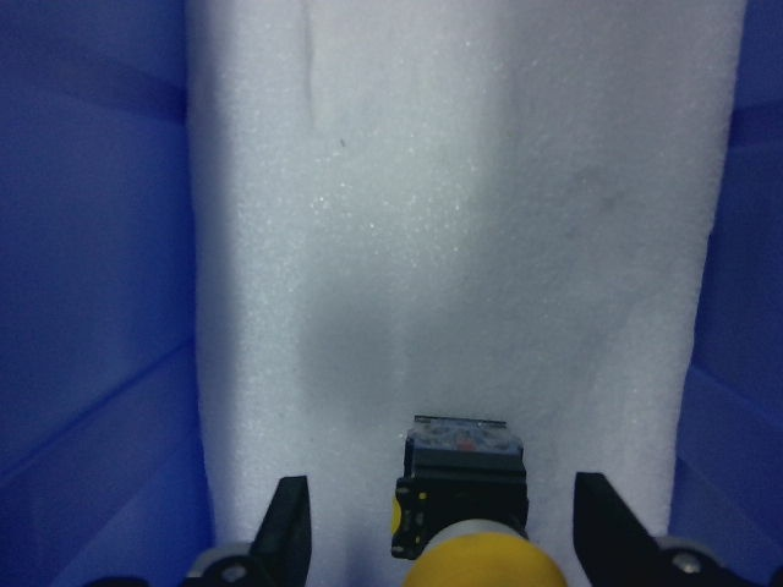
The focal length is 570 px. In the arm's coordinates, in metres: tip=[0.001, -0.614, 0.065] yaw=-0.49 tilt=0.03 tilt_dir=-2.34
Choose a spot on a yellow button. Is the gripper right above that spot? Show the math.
Yellow button: pixel (397, 514)
Where the gripper would land: (438, 499)
Offset right in the picture ≈ -0.013 m
Offset up in the picture ≈ -0.003 m
Picture right, in the arm's axes = (cos(yaw), sin(yaw)) = (cos(-0.49), sin(-0.49)) = (0.882, -0.471)
Picture up, in the arm's axes = (-sin(yaw), cos(yaw)) = (0.471, 0.882)
Move = offset right · picture right + offset up · picture up = -0.013 · (0.882, -0.471) + (-0.003) · (0.471, 0.882) = (-0.013, 0.003) m
New position = tip + move = (0.001, -0.614) + (-0.013, 0.003) = (-0.012, -0.611) m
Distance to move = √((-0.013)² + 0.003²) = 0.013 m
Lined up (within 0.02 m)? 0.013 < 0.02, so yes
